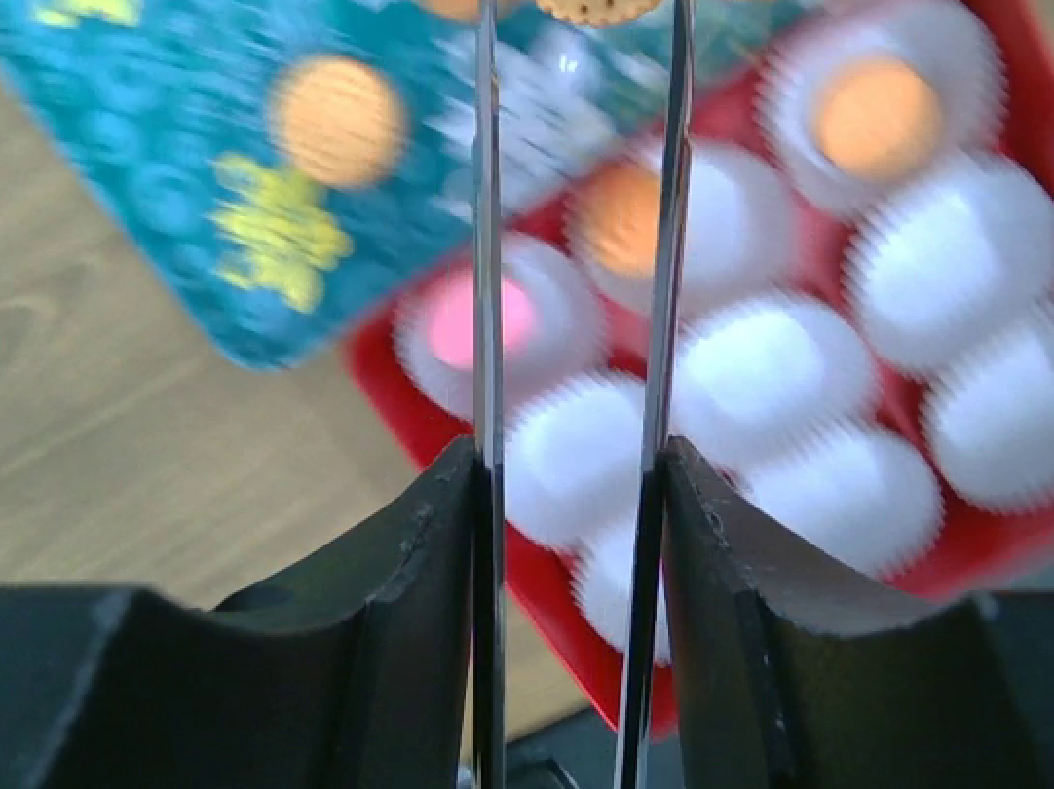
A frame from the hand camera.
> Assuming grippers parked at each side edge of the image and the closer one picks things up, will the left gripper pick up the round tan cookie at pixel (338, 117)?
Yes.
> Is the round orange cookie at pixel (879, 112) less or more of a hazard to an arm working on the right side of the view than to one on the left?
More.
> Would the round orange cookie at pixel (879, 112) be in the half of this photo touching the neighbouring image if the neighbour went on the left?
No.
